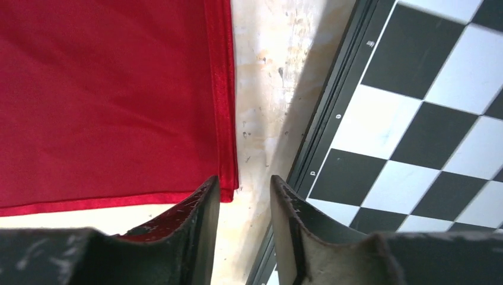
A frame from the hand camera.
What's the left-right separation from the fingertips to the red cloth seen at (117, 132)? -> 0.073 m left.
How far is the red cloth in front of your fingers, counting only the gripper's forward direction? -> 0.020 m.
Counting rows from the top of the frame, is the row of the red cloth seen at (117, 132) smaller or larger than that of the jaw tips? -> Smaller.
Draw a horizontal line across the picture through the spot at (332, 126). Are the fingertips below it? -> Yes.
